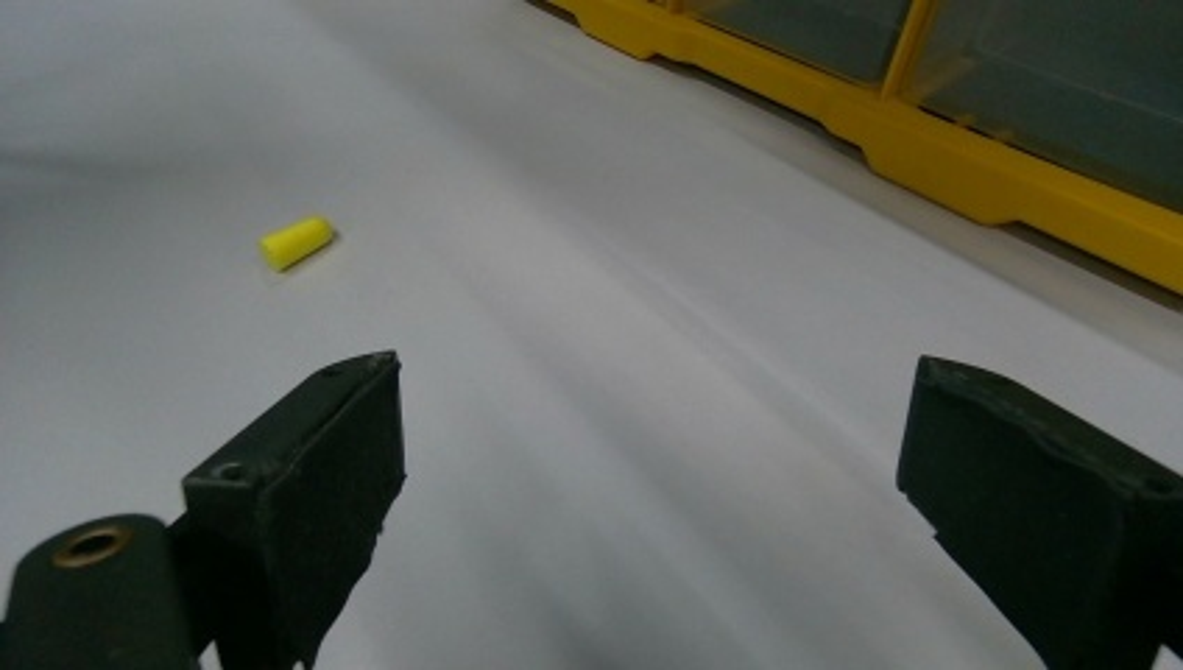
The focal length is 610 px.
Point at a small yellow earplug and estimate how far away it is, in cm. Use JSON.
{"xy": [285, 244], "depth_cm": 21.0}
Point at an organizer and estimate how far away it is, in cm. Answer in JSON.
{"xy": [1003, 101], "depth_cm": 21.7}
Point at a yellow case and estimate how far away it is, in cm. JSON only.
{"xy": [983, 177], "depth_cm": 21.9}
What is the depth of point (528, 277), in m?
0.212
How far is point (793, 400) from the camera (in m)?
0.175
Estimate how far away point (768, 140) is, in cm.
27.0
